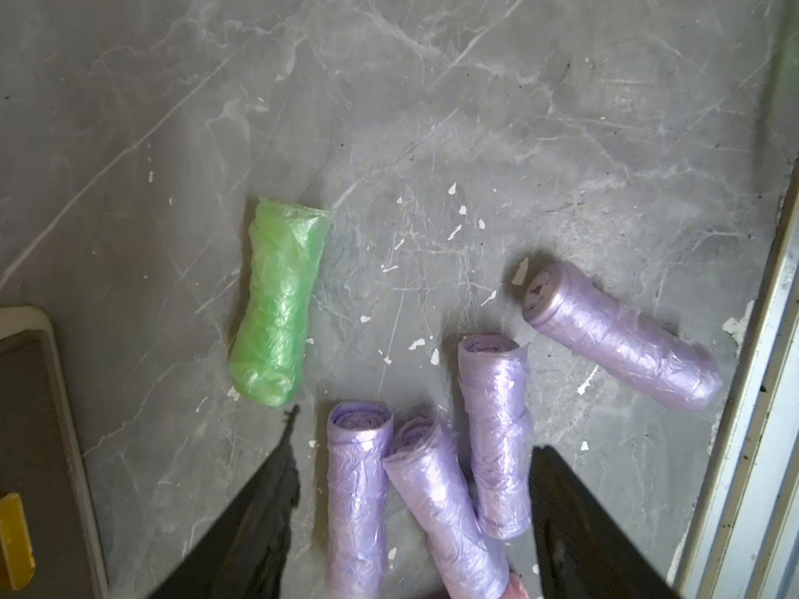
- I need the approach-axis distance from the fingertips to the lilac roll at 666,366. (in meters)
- 0.093 meters
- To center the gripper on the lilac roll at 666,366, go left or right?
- right
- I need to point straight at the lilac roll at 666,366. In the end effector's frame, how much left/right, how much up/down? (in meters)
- right 0.133 meters / down 0.057 meters
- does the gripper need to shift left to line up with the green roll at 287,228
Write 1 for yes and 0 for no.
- 1
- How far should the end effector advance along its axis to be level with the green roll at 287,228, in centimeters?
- 11.3 centimeters
